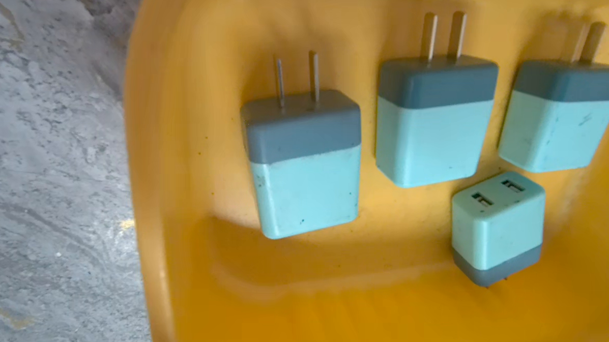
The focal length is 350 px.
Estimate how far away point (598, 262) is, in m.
0.197
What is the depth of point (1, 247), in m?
0.133
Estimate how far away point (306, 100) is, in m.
0.132
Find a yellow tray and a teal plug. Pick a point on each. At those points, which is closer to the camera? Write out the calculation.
Yellow tray: at (312, 333), depth: about 16.5 cm
Teal plug: at (436, 92), depth: about 13.1 cm
Compare the depths: 13.1 < 16.5
Closer: teal plug
